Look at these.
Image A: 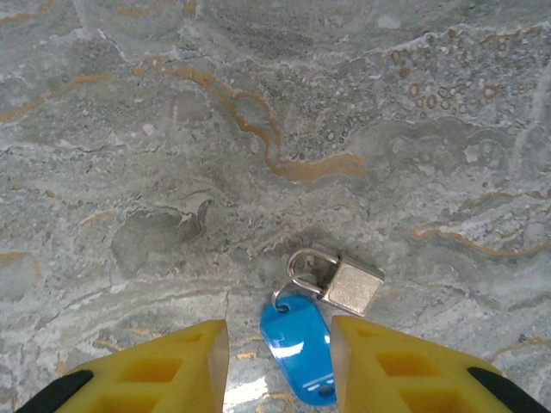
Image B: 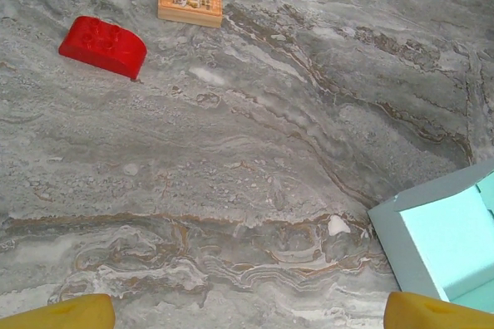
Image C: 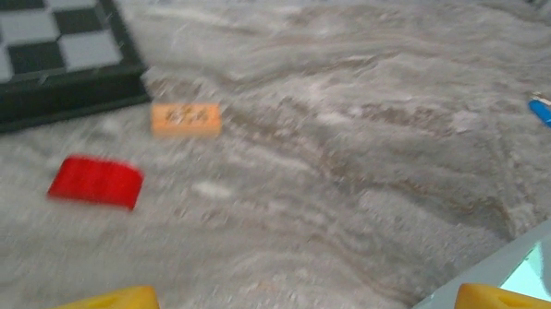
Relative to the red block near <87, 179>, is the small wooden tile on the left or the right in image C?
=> right
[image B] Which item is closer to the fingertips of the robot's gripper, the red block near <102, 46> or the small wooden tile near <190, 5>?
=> the red block
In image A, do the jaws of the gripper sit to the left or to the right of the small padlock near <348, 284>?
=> left
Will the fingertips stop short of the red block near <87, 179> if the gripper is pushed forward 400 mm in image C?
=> no
